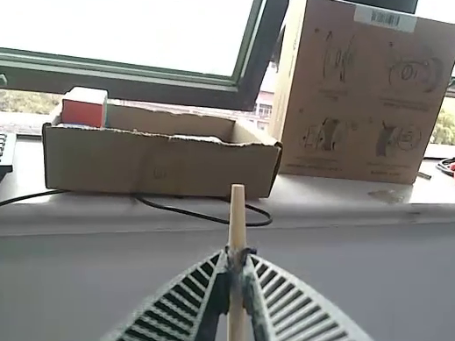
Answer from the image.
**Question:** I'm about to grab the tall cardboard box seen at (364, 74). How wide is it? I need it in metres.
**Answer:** 0.192 m

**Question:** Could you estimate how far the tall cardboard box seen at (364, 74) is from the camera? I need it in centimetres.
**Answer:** 42.9 cm

